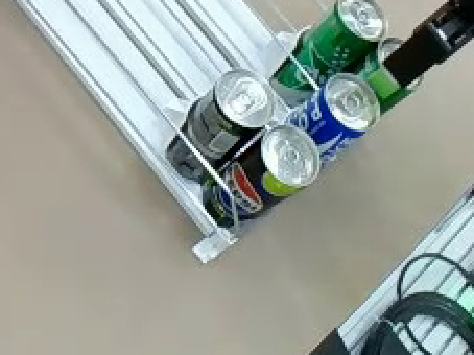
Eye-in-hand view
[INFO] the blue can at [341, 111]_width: 2.4 inches
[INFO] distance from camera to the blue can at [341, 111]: 22.7 inches
